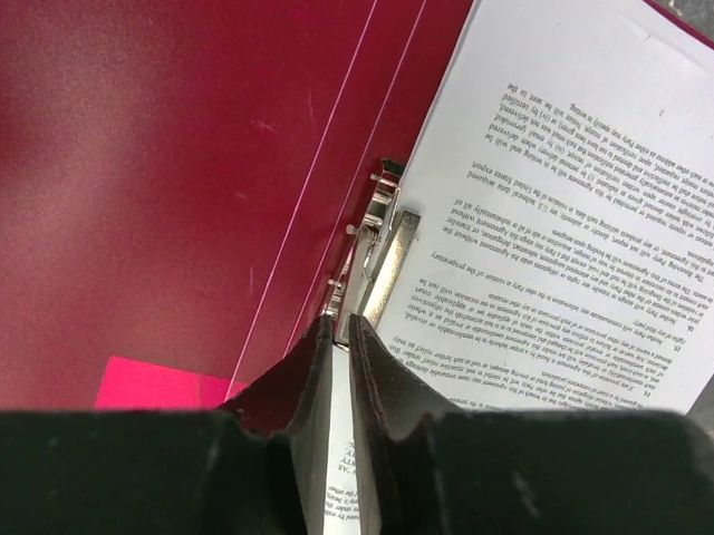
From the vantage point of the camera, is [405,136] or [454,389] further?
[454,389]

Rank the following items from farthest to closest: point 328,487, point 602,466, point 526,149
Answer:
point 328,487 > point 526,149 > point 602,466

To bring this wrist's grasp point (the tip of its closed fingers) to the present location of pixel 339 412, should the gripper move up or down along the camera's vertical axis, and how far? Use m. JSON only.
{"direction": "down", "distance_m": 0.052}

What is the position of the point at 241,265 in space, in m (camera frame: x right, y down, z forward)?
(-0.049, -0.001, 0.202)

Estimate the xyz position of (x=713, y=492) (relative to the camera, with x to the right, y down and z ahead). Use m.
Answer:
(0.023, 0.014, 0.031)

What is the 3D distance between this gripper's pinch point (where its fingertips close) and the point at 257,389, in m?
0.06

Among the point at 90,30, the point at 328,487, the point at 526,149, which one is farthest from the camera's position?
the point at 328,487

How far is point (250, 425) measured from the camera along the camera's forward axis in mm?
69

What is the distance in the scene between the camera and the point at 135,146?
0.18 metres

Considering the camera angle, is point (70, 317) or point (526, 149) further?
point (526, 149)

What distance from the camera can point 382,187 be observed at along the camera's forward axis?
0.678 feet

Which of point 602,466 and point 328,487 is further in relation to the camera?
point 328,487

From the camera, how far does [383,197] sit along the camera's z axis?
0.683ft

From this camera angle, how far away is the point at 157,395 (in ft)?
0.69

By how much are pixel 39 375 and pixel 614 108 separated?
0.28 metres

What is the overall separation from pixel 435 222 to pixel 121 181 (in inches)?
5.16

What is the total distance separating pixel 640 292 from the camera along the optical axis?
257mm

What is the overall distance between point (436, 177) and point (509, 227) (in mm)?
44

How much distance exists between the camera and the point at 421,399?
82 millimetres

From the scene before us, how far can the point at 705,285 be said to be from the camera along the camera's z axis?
0.27 metres

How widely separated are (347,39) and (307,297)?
0.11m

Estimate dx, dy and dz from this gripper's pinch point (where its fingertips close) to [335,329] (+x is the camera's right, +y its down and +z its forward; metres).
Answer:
(-0.005, 0.010, 0.069)

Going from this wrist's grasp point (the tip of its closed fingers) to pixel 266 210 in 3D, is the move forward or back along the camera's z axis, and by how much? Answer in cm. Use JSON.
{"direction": "forward", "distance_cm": 4.9}

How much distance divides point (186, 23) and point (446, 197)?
124mm

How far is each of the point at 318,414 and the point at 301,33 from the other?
0.501 ft

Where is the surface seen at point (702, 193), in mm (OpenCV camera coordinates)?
(176, -38, 248)

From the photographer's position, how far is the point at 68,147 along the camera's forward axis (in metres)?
0.17
